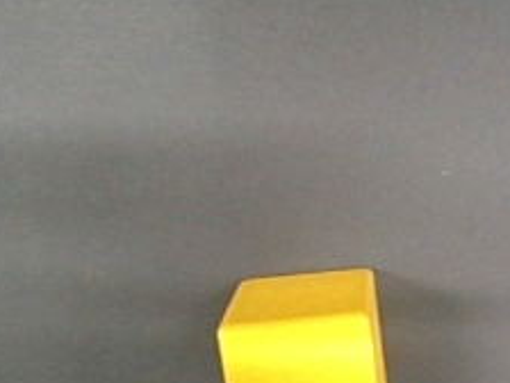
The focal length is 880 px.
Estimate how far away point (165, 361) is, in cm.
34.3
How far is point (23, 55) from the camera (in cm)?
31.4
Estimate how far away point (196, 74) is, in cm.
31.3
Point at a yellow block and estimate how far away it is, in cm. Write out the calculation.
Position in the image: (301, 359)
Opposite edges: (224, 372), (382, 357)
Apparent size = sqrt((382 - 224)^2 + (372 - 357)^2) = 159 px
Physical size ≈ 5.1 cm
Distance = focal length * physical size / apparent size = 880 * 5.1 / 159 = 28.2 cm
